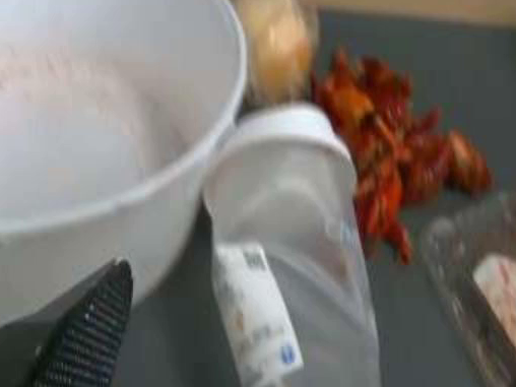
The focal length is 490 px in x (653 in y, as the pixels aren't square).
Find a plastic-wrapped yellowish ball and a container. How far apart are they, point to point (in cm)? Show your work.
Plastic-wrapped yellowish ball: pixel (279, 26), depth ≈ 36.4 cm
Container: pixel (289, 265), depth ≈ 23.9 cm
Difference in the image plane ≈ 12.3 cm
Depth difference = 36.4 − 23.9 = 12.5 cm
Distance = √(difference in the image plane² + depth difference²) = √(12.3² + 12.5²) = 17.5 cm
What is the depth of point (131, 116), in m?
0.325
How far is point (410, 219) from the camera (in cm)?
35.6
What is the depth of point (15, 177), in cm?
29.7
